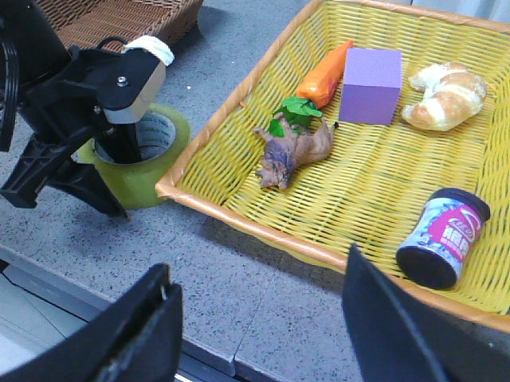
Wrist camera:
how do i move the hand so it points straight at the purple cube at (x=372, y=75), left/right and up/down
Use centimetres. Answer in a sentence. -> That's 12.4 cm right and 2.9 cm up.
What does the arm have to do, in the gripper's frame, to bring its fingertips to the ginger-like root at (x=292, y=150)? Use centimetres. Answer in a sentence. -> Go 3.5 cm right, 3.8 cm down and 28.0 cm forward.
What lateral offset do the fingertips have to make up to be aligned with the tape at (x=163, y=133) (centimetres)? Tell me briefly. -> Close to 10.3 cm left.
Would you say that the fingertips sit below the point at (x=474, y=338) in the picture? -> No.
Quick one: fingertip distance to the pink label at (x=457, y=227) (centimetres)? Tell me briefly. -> About 25.4 cm from the pink label at (x=457, y=227).
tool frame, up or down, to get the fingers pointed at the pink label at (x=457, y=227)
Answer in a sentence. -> In gripper coordinates, the vertical direction toward the pink label at (x=457, y=227) is down.
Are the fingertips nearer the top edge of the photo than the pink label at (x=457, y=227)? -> No.
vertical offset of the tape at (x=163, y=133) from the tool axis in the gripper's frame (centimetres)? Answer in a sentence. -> The gripper's vertical error to the tape at (x=163, y=133), expressed in its own frame, is 3.1 cm down.
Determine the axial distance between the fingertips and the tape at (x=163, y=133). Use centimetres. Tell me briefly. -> Roughly 32.5 cm.
